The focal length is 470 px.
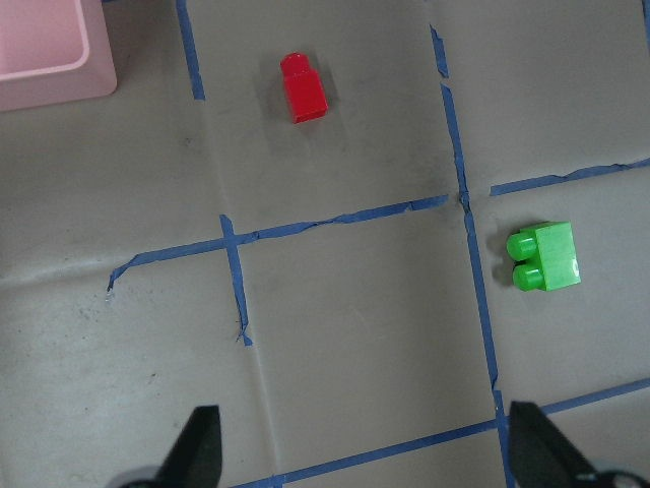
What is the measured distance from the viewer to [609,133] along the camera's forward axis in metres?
0.500

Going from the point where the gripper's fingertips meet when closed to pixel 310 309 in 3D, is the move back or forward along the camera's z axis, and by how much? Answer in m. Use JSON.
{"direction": "forward", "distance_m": 0.306}

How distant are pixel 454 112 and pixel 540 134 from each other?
0.096m

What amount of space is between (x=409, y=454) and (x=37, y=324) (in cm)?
38.4

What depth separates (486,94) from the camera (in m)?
0.479

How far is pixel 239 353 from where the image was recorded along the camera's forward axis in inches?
18.04

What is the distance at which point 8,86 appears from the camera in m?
0.341

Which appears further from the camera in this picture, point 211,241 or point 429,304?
point 429,304

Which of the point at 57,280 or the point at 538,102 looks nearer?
the point at 57,280

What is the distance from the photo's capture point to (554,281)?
0.460 meters

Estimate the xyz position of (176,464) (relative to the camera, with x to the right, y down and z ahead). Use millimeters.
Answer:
(-36, 53, 113)

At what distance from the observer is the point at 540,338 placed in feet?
1.645

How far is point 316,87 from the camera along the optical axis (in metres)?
0.423

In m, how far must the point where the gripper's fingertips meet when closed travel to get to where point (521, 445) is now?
0.051

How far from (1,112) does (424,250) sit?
0.409 meters

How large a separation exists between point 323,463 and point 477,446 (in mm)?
165

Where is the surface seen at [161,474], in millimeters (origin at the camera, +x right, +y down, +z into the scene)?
(-39, 54, 111)

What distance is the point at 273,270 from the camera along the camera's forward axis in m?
0.459

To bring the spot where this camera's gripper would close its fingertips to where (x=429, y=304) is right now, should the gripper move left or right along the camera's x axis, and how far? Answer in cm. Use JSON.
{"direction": "right", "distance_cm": 9.2}

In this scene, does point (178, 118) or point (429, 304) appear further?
point (429, 304)

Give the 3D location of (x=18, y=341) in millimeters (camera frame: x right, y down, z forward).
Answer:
(-282, 89, 430)

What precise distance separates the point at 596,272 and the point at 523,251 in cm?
11.0

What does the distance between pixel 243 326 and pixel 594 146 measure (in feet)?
1.343

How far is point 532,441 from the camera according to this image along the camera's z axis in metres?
0.127

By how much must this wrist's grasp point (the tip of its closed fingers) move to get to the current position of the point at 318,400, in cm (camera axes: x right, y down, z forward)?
(-2.1, 9.8, 31.2)
